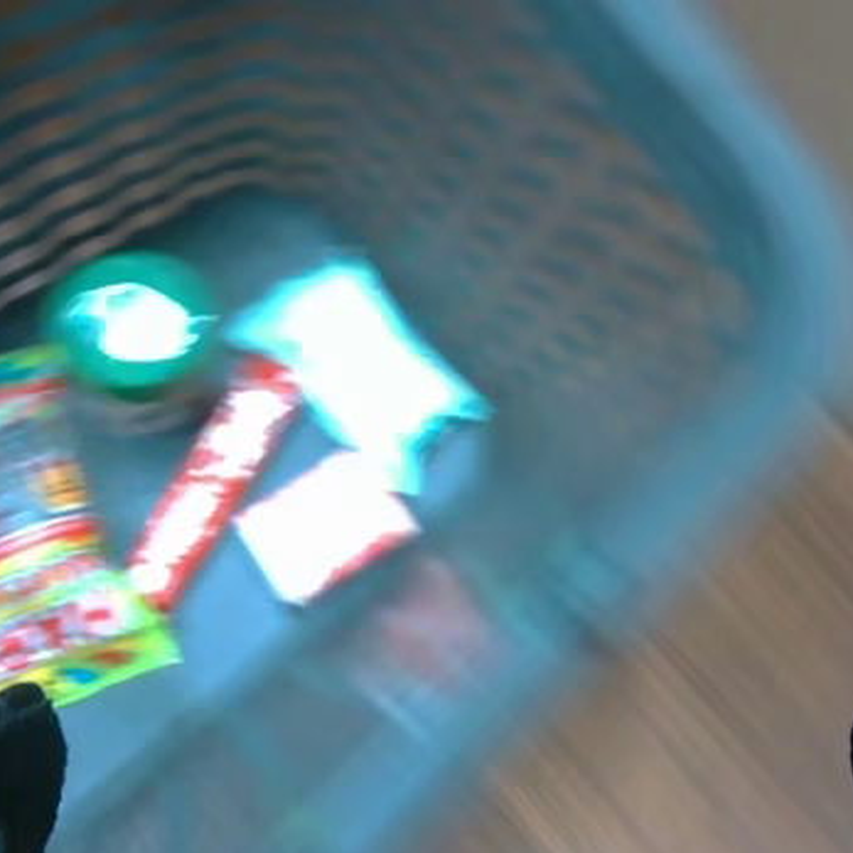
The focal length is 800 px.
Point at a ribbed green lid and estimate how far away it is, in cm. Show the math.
Pixel: (129, 308)
Endpoints: (70, 363), (200, 281)
Span in pixels = √((200 − 70)² + (363 − 281)²) = 154 px
Physical span ≈ 6.7 cm
Distance from the camera = focal length × physical span ÷ span in pixels = 800 × 6.7 ÷ 154 = 34.8 cm
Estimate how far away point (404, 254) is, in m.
0.440
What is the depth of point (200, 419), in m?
0.424
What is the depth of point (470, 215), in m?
0.379
